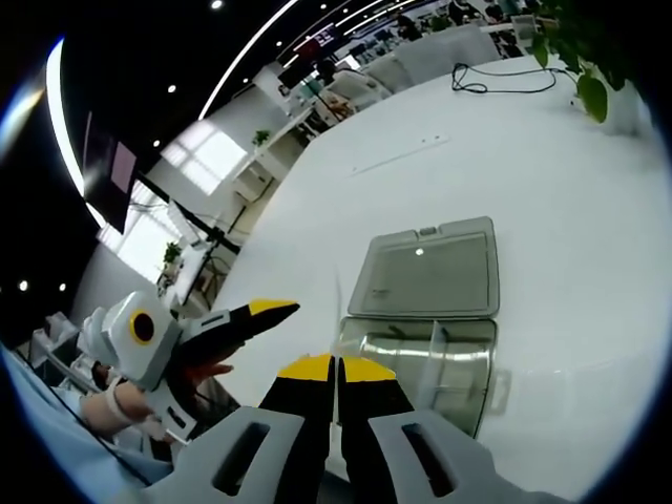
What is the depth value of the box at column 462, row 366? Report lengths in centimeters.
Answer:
Roughly 16.6cm from the viewpoint.
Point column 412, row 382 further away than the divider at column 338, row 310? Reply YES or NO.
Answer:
NO
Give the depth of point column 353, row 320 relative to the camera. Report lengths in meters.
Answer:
The camera is 0.237m from point column 353, row 320.
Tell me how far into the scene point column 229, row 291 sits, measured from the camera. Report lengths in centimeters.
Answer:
63.9cm from the camera.
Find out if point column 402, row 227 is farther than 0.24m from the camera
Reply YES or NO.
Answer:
YES
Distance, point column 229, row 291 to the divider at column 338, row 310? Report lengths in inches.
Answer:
About 18.6in.
